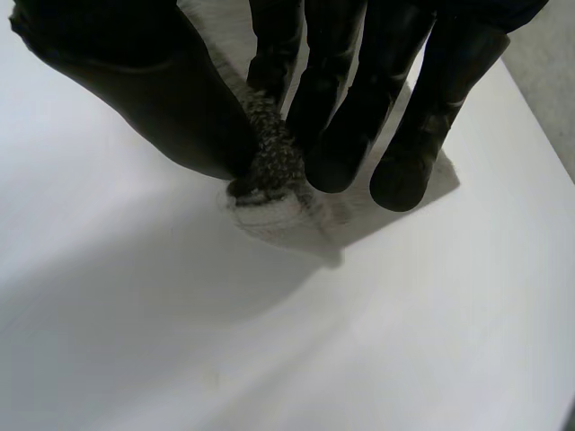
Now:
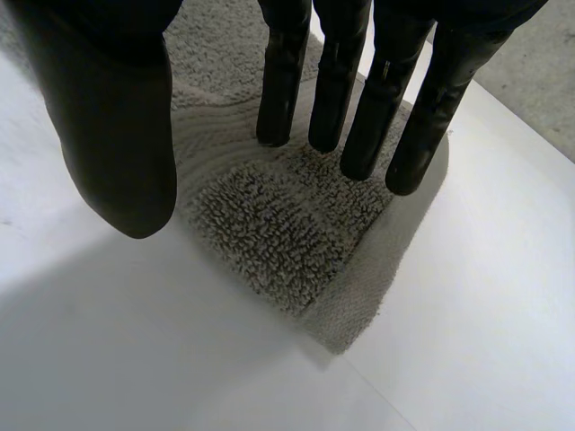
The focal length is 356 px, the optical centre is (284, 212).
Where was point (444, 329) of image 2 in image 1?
[395, 302]
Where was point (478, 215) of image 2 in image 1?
[458, 243]
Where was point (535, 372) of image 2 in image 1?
[442, 342]
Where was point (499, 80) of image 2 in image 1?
[558, 126]
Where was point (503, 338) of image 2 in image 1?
[431, 319]
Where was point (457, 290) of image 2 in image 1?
[415, 284]
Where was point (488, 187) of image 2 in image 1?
[480, 224]
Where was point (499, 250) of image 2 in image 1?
[461, 269]
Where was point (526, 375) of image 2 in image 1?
[434, 342]
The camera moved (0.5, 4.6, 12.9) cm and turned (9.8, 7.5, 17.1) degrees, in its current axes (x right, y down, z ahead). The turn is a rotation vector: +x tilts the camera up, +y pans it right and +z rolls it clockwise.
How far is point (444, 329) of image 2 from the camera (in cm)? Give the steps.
Same point in image 1: (395, 302)
Lens distortion: small
Corrected for the turn = (395, 302) rotated by (-9.8, -7.5, -17.1) degrees = (381, 334)
Parallax in x = 381 − 444 = -63 px
Pixels from centre = 381 − 284 = 97 px
Depth = (focal length × move right − pixels from centre × move ahead) ÷ parallax = (356 × 0.5 − 97 × 12.9) ÷ (-63) = (178 − 1251.3) ÷ (-63) = -1073.3 ÷ (-63) = 17.0 cm
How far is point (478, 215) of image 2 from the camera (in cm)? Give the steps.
Same point in image 1: (458, 243)
Lens distortion: small
Corrected for the turn = (458, 243) rotated by (-9.8, -7.5, -17.1) degrees = (417, 257)
Parallax in x = 417 − 478 = -61 px
Pixels from centre = 417 − 284 = 133 px
Depth = (focal length × move right − pixels from centre × move ahead) ÷ parallax = (356 × 0.5 − 133 × 12.9) ÷ (-61) = (178 − 1715.7) ÷ (-61) = -1537.7 ÷ (-61) = 25.2 cm
